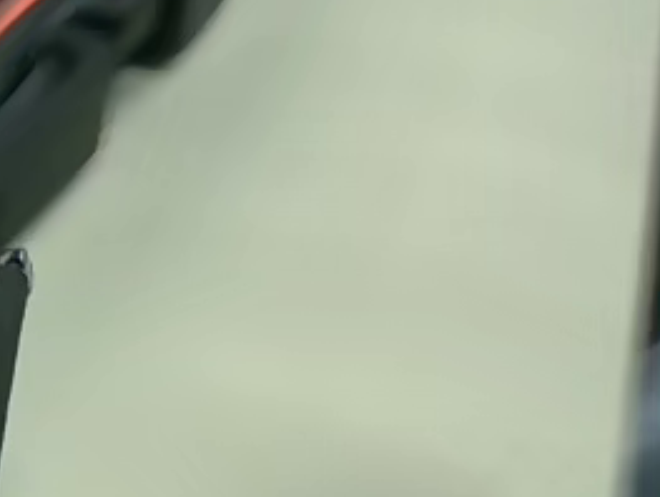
Prompt: Depth to the point at column 159, row 445, please. I need it in inches. A rough figure will do.
Response: 6 in

Prompt: Depth to the point at column 202, row 304, please. I need it in inches. A rough figure will do.
Response: 7 in

Prompt: Depth to the point at column 302, row 18, please. I need it in inches. A rough figure will do.
Response: 10 in

